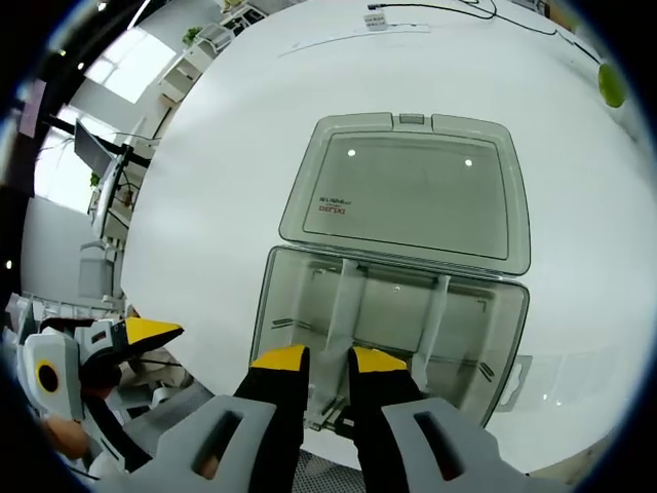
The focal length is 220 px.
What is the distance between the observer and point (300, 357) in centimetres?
9.0

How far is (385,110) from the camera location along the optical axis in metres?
0.182

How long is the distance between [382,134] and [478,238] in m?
0.108

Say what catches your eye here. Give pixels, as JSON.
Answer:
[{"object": "clear plastic box", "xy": [389, 328]}]

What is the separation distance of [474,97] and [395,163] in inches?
5.67

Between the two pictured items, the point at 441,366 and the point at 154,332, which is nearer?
the point at 154,332

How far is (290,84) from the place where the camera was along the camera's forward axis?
25.1 cm

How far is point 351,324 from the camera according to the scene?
14.8 cm

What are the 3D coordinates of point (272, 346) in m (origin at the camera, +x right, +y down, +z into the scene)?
(-0.044, 0.074, 0.152)

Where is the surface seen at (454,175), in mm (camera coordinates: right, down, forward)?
(87, -53, 127)

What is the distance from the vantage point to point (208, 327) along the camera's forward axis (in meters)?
0.221

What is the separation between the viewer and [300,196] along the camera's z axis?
158 mm

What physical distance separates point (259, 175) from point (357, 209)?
143mm

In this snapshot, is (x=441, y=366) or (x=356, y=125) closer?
(x=441, y=366)

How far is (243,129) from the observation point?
266mm

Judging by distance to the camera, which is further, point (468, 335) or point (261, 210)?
point (261, 210)

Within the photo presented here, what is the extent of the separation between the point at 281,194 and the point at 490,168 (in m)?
0.188

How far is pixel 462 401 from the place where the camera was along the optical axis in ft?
0.364
